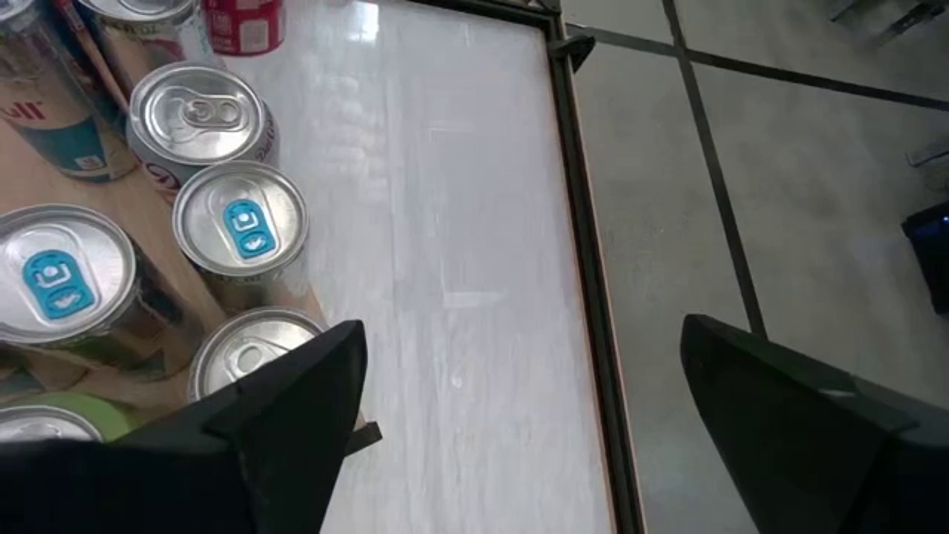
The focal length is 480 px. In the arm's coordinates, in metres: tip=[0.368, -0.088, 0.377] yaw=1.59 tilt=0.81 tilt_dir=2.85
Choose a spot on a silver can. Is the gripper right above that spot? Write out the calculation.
Silver can: at (239, 214)
Spot straight below the gripper: (356, 438)
Offset right in the picture: about -0.082 m
Offset up in the picture: about 0.070 m
Picture right, in the arm's axes = (cos(yaw), sin(yaw)) = (cos(1.59), sin(1.59)) = (-0.019, 1.000)
Picture up, in the arm's axes = (-sin(yaw), cos(yaw)) = (-1.000, -0.019)
Move = offset right * picture right + offset up * picture up = -0.082 * (-0.019, 1.000) + 0.070 * (-1.000, -0.019) = (-0.068, -0.083) m
Goal = tip + move = (0.368, -0.088) + (-0.068, -0.083) = (0.300, -0.171) m
Length of the move = sqrt((-0.068)^2 + (-0.083)^2) = 0.107 m
Lined up (within 0.02 m)? 0.107 >= 0.02, so no
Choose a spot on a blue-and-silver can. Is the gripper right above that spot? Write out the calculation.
Blue-and-silver can: at (61, 111)
Spot straight below the gripper: (356, 438)
Offset right in the picture: about -0.182 m
Offset up in the picture: about 0.138 m
Picture right, in the arm's axes = (cos(yaw), sin(yaw)) = (cos(1.59), sin(1.59)) = (-0.019, 1.000)
Picture up, in the arm's axes = (-sin(yaw), cos(yaw)) = (-1.000, -0.019)
Move = offset right * picture right + offset up * picture up = -0.182 * (-0.019, 1.000) + 0.138 * (-1.000, -0.019) = (-0.135, -0.185) m
Goal = tip + move = (0.368, -0.088) + (-0.135, -0.185) = (0.233, -0.273) m
Length of the move = sqrt((-0.135)^2 + (-0.185)^2) = 0.229 m
Lined up (within 0.02 m)? 0.229 >= 0.02, so no
